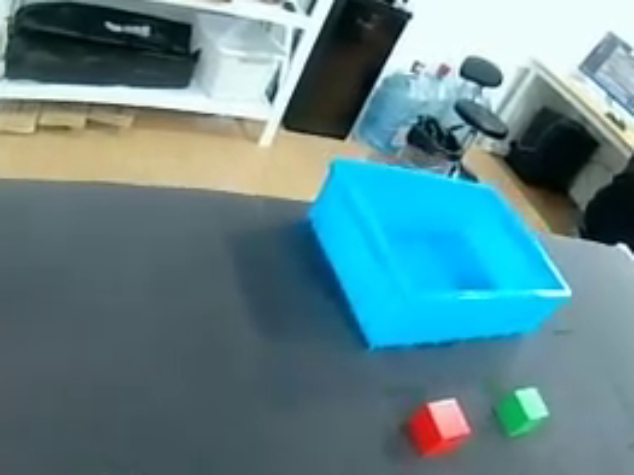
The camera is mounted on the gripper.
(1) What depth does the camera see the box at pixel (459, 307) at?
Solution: 0.393 metres
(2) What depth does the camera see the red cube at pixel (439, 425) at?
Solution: 0.332 metres
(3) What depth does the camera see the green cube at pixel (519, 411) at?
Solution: 0.382 metres
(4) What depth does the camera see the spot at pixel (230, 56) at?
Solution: 1.740 metres
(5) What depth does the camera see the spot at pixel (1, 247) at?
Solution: 0.322 metres
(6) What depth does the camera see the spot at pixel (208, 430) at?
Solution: 0.290 metres
